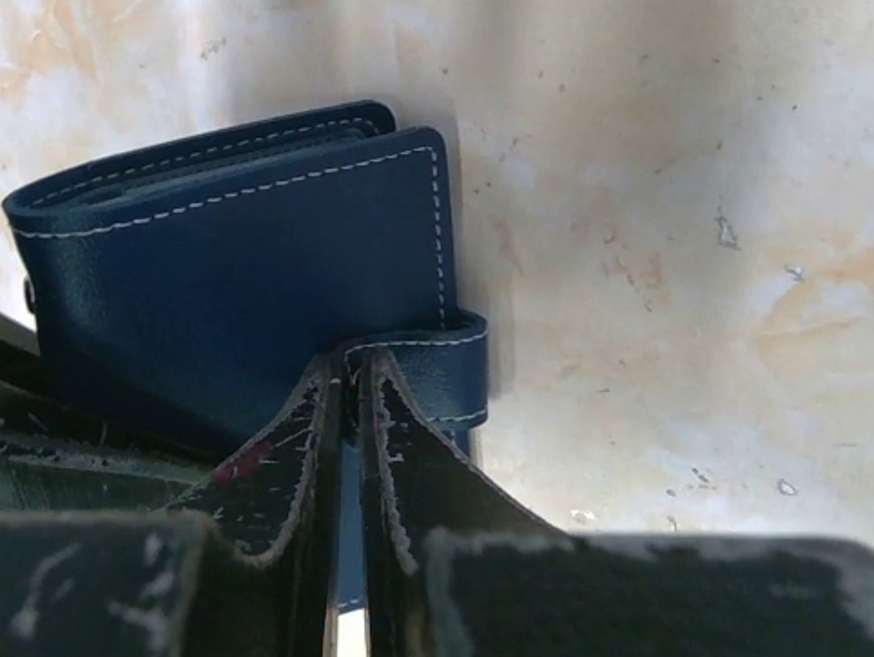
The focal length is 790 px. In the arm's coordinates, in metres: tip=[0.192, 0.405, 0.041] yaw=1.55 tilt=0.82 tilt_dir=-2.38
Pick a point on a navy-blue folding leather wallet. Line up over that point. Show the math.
Navy-blue folding leather wallet: at (234, 249)
Spot straight below the gripper: (421, 321)
Offset right in the image ≈ -0.009 m
Offset up in the image ≈ 0.026 m
Image right, in the arm's axes = (cos(yaw), sin(yaw)) = (cos(1.55), sin(1.55)) = (0.021, 1.000)
Image up, in the arm's axes = (-sin(yaw), cos(yaw)) = (-1.000, 0.021)
Move = offset right * image right + offset up * image up = -0.009 * (0.021, 1.000) + 0.026 * (-1.000, 0.021) = (-0.026, -0.008) m
New position = tip + move = (0.192, 0.405) + (-0.026, -0.008) = (0.166, 0.397) m
Distance to move = sqrt((-0.026)^2 + (-0.008)^2) = 0.027 m
Lined up before the move (within 0.02 m)? 0.027 >= 0.02, so no
